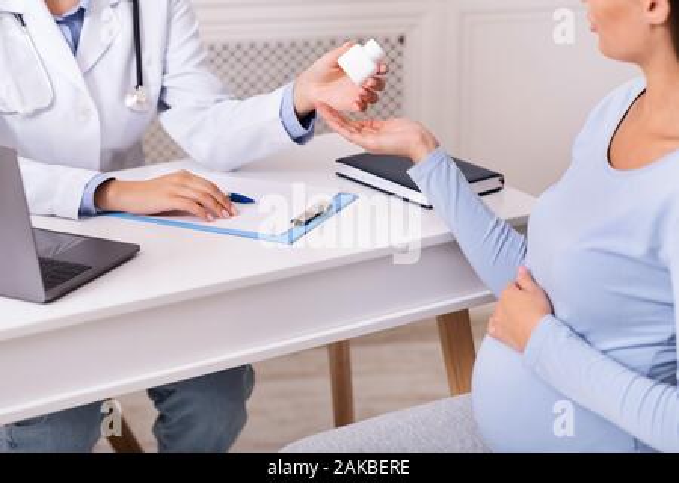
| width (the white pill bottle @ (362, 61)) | 4.7 cm |
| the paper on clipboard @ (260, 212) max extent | 32.1 cm |
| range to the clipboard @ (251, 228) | 194.6 cm |
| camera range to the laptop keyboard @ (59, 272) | 179.4 cm |
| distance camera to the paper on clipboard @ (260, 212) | 200.9 cm |
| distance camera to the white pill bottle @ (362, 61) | 203.1 cm |
